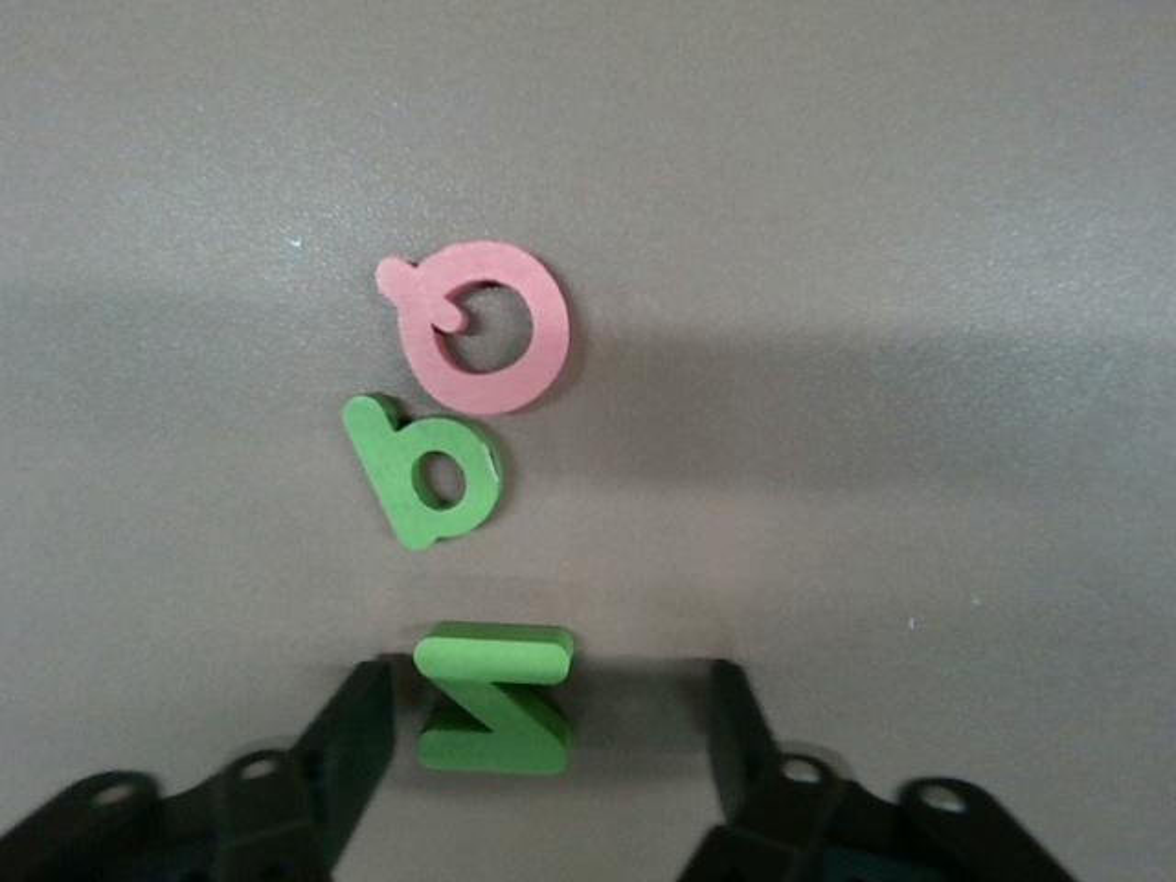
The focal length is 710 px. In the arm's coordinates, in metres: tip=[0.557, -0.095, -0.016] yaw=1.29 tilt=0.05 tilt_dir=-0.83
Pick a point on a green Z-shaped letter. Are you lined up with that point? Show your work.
Green Z-shaped letter: at (493, 699)
Spot straight below the gripper: (549, 717)
Error right in the image ≈ -0.010 m
Error up in the image ≈ 0.012 m
Image right, in the arm's axes = (cos(yaw), sin(yaw)) = (cos(1.29), sin(1.29)) = (0.277, 0.961)
Image up, in the arm's axes = (-sin(yaw), cos(yaw)) = (-0.961, 0.277)
Move = error right * image right + error up * image up = -0.010 * (0.277, 0.961) + 0.012 * (-0.961, 0.277) = (-0.014, -0.006) m
New position = tip + move = (0.557, -0.095) + (-0.014, -0.006) = (0.543, -0.101) m
Distance to move = sqrt((-0.014)^2 + (-0.006)^2) = 0.015 m
Lined up (within 0.02 m)? 0.015 < 0.02, so yes
